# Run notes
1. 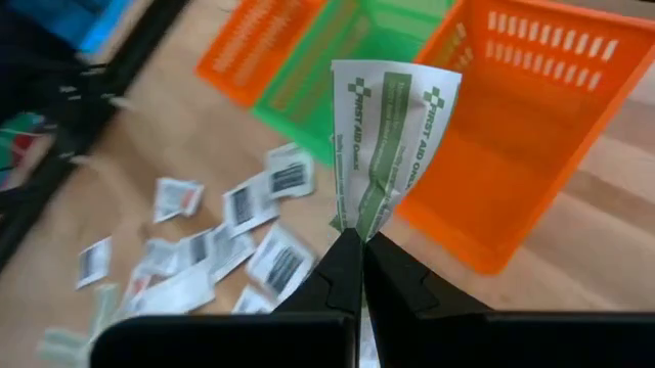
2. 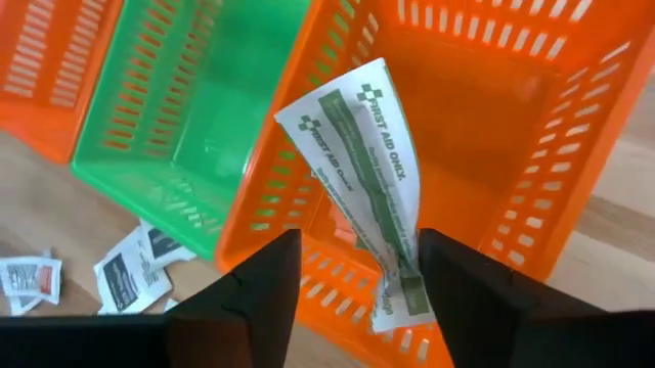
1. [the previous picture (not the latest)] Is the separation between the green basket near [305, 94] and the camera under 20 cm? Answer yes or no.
no
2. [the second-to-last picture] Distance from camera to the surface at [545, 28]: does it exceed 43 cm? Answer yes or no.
no
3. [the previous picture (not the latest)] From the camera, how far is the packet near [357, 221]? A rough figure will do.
11 cm
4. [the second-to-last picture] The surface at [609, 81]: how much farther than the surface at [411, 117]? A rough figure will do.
10 cm
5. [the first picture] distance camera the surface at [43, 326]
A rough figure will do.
42 cm
